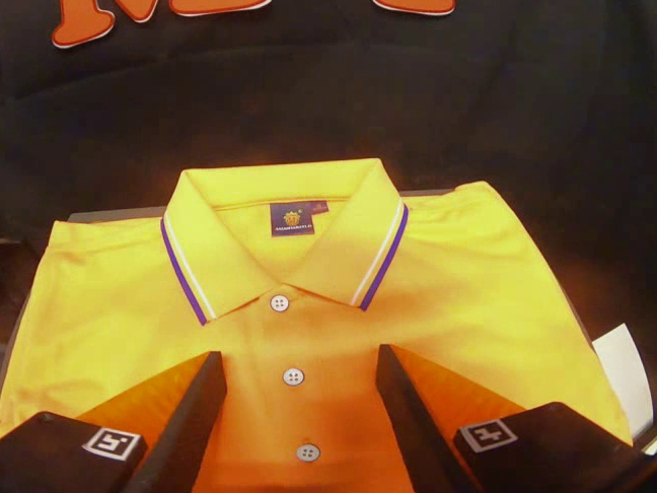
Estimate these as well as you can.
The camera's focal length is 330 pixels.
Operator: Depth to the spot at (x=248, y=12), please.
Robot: 0.381 meters
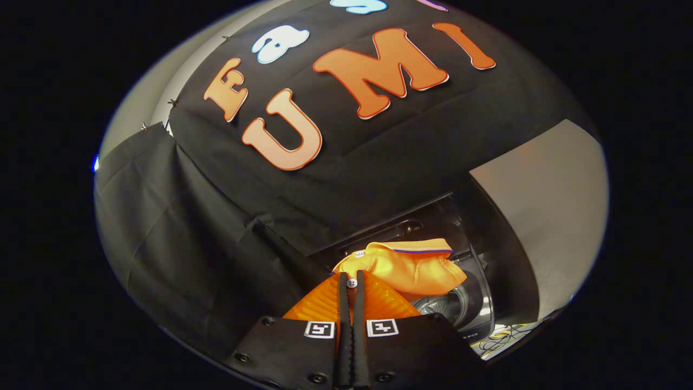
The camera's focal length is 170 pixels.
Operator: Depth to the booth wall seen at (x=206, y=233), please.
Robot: 0.612 meters
